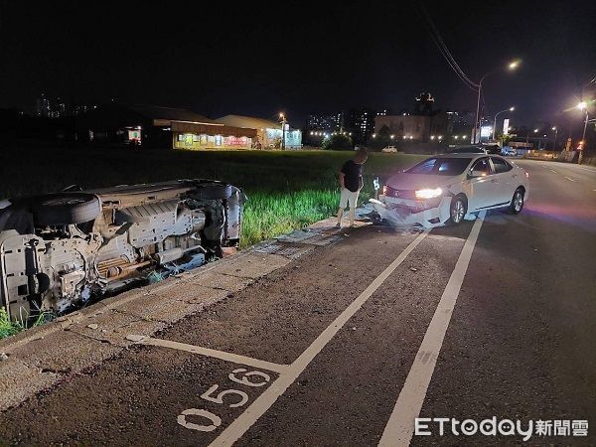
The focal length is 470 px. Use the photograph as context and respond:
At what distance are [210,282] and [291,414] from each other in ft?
10.3

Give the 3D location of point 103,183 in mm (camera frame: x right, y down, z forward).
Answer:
(-6566, -1360, 15750)

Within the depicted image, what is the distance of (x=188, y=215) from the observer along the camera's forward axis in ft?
22.0

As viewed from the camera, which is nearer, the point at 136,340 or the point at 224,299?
the point at 136,340

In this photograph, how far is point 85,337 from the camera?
176 inches

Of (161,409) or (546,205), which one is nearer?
(161,409)

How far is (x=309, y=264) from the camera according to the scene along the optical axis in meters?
7.33

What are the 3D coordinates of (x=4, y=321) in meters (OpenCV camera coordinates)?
(-2.86, 0.95, 4.54)

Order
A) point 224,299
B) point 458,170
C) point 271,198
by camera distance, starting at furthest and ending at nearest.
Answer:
1. point 271,198
2. point 458,170
3. point 224,299

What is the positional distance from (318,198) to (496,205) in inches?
195

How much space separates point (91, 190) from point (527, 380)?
17.1ft

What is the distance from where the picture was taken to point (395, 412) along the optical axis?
11.2 feet

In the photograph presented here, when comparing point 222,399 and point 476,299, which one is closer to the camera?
point 222,399

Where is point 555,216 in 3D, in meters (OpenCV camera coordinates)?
(6.84, -0.20, 12.36)

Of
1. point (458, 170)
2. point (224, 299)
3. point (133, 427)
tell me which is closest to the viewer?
point (133, 427)

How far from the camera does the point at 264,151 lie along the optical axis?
54219 mm

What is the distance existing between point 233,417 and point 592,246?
8090 mm

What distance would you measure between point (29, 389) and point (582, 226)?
446 inches

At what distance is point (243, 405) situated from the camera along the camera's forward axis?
3451 mm

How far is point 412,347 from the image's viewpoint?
14.7 feet

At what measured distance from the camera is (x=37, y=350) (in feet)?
13.8

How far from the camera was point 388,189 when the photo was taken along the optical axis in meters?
10.6

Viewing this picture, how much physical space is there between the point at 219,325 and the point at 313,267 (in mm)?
2542
